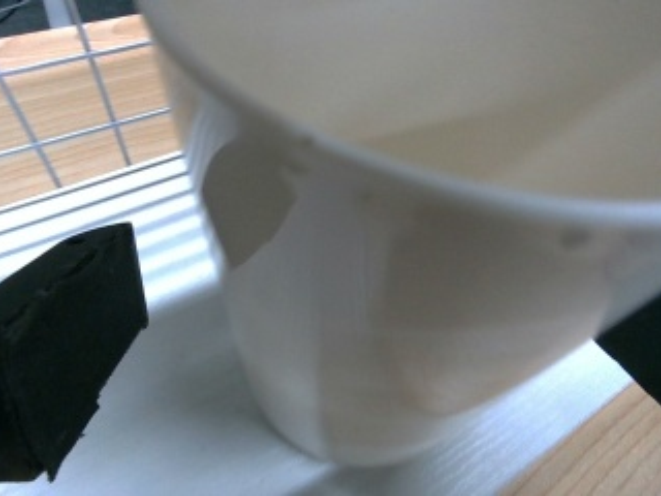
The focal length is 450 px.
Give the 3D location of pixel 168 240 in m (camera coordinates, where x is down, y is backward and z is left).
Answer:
(-0.002, -0.154, 0.056)

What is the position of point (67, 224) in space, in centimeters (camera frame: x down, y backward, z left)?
(-0.8, -15.3, 9.0)

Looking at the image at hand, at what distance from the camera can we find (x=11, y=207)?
6.14 inches

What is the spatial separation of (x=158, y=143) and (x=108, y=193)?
0.117 feet

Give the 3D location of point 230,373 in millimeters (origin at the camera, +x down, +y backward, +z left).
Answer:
(36, -130, 29)

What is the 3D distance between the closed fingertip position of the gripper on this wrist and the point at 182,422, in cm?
6.8

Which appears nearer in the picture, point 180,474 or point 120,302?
point 120,302

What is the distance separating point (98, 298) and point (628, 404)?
0.160 meters

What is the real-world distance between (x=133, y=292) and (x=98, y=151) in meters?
0.130

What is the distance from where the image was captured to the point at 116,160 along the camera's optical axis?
0.183 m

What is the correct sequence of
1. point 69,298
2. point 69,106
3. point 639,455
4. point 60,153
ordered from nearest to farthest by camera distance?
point 69,298 → point 639,455 → point 60,153 → point 69,106

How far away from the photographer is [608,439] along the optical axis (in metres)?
0.138

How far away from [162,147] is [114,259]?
0.127m

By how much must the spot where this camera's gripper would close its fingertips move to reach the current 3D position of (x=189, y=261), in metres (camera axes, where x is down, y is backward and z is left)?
(0.002, -0.039, 0.058)

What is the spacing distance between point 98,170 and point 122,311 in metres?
0.124

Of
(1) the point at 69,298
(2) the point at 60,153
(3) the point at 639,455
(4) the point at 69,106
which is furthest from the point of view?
(4) the point at 69,106

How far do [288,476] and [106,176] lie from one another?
12.5 cm

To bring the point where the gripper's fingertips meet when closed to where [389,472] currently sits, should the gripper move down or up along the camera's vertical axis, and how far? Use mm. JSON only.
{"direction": "down", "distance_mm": 58}

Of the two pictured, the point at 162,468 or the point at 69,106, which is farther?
the point at 69,106

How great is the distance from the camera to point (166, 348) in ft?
0.434

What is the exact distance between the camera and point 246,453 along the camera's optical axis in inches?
4.65

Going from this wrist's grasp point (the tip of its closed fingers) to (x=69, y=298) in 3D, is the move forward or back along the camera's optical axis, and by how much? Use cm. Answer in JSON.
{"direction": "back", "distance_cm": 4.7}

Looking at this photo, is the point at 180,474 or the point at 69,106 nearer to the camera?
the point at 180,474

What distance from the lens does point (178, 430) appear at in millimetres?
119

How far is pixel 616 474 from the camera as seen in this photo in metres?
0.132

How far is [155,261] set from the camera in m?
0.149

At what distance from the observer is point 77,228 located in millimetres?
152
